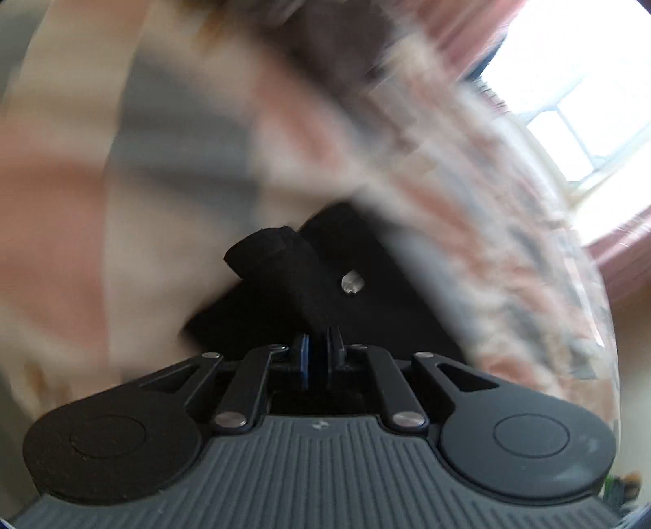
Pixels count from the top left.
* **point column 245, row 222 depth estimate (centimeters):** 21
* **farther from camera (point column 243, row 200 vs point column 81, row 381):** point column 243, row 200
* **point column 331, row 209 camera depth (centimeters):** 25
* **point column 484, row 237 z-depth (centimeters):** 46
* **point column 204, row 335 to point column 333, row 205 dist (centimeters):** 15
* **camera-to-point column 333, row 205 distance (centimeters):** 26
